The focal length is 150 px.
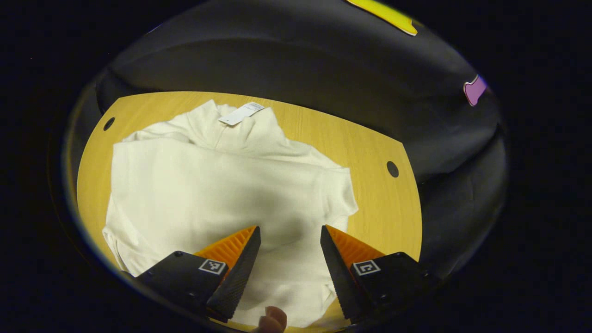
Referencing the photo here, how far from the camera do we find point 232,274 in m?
0.06

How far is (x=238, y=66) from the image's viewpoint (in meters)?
0.21

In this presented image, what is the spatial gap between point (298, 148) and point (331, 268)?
221mm

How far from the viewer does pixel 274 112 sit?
0.28 metres

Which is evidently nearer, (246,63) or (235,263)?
(235,263)

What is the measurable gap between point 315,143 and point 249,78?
0.685 feet

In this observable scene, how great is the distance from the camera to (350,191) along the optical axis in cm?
26.8

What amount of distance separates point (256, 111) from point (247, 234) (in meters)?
0.25

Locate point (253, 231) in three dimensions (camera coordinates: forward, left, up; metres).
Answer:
(0.136, 0.043, -0.072)

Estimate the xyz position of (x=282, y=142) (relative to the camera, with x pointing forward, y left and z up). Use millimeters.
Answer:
(260, 21, 55)

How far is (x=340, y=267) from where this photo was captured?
77 millimetres

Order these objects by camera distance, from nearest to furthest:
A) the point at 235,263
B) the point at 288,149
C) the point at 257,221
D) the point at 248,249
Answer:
the point at 235,263
the point at 248,249
the point at 257,221
the point at 288,149

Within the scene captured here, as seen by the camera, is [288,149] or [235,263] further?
[288,149]

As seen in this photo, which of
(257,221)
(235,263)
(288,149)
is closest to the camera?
(235,263)

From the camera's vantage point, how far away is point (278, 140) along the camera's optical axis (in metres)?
0.26

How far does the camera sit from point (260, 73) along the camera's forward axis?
0.22 meters

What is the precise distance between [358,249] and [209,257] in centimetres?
11.2

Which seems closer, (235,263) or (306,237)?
(235,263)

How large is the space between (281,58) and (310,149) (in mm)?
201

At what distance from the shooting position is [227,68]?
220mm

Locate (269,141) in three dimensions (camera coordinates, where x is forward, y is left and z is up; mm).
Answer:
(254, 45, 57)

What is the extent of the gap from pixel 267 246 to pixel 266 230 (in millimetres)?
30

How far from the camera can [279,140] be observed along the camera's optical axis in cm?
25.9
